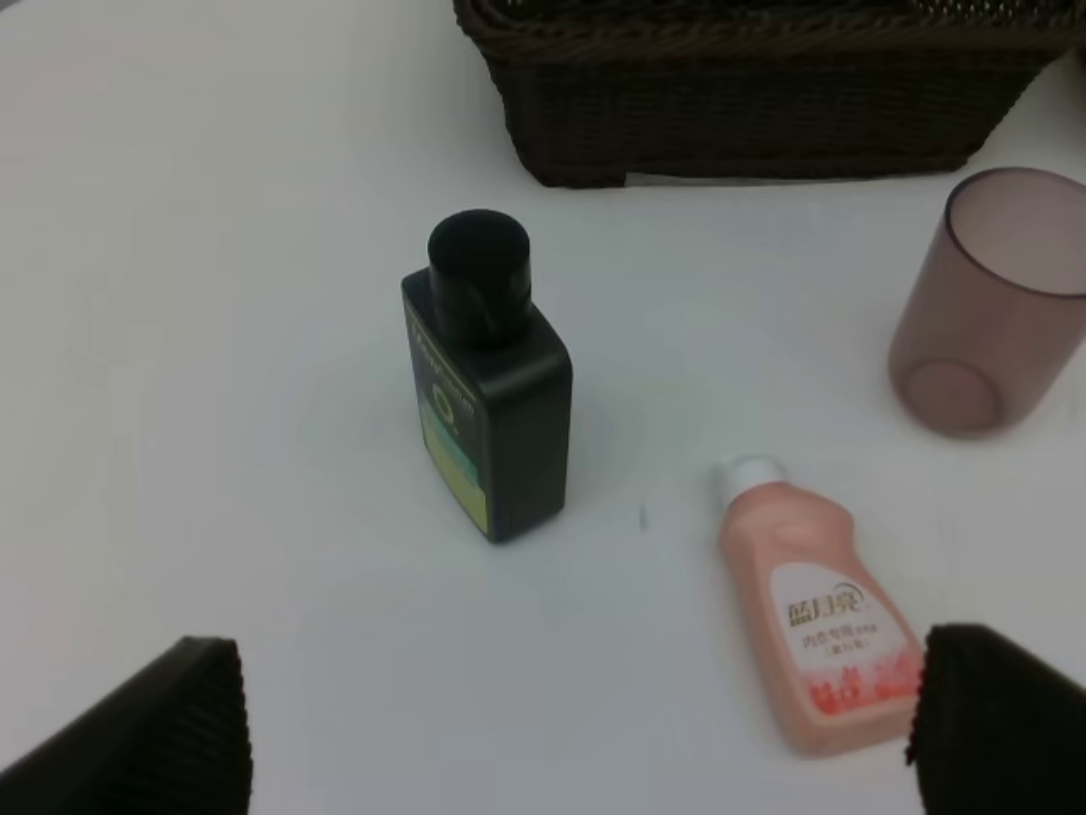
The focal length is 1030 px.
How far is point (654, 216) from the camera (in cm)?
54.0
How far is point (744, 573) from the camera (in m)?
0.395
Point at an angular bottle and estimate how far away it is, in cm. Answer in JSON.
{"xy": [489, 398], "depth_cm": 34.0}
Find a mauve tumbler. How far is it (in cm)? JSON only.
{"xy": [991, 297], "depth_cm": 37.9}
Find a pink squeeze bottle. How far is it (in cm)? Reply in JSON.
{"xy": [813, 622], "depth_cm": 37.0}
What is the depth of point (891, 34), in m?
0.455
